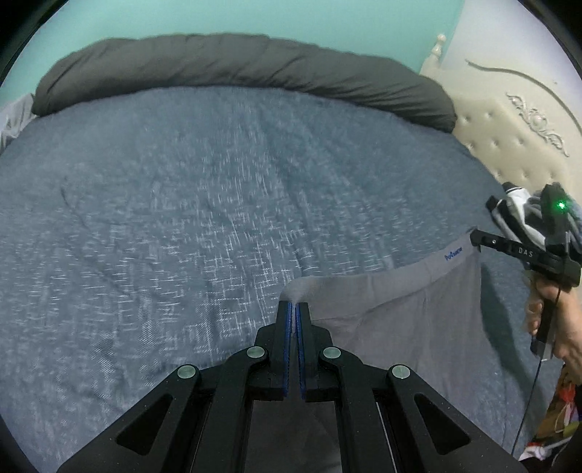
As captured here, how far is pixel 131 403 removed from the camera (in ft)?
0.365

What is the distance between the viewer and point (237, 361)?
7.0cm

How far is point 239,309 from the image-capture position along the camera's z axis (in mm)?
187

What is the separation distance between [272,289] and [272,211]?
3.95 inches

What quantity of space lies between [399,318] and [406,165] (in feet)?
1.347

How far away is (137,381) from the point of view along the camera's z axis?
12.5cm

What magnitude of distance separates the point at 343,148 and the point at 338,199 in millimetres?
183

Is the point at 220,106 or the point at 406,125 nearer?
the point at 220,106

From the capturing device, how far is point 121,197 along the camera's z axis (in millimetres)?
218

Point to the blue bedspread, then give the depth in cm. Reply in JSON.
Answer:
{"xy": [182, 204], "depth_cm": 23.6}

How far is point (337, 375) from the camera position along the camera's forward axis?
66mm

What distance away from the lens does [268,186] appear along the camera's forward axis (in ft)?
0.952

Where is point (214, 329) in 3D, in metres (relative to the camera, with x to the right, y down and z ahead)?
(-0.065, 0.067, 0.171)

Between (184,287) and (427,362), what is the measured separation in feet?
0.833

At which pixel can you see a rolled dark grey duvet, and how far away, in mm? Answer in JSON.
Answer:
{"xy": [236, 66], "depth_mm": 489}

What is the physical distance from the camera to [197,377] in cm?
6.1

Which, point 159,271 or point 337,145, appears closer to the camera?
point 159,271

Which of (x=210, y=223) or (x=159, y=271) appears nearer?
(x=159, y=271)

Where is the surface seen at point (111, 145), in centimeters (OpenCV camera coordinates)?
(-32.3, -18.4, 27.2)

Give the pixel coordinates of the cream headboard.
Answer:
(524, 135)
